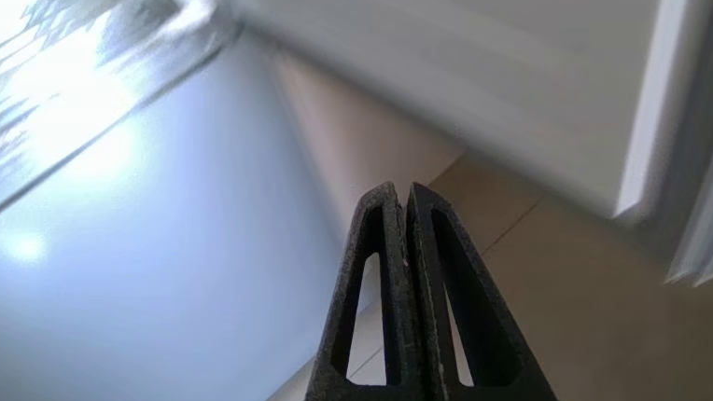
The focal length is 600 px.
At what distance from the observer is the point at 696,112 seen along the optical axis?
27.2 cm

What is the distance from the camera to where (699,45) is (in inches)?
9.80

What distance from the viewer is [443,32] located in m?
0.337

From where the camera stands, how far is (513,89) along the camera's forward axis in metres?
0.328

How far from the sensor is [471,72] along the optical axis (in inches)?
13.48

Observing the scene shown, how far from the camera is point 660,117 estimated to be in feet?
0.928

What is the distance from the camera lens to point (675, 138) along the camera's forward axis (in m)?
0.287
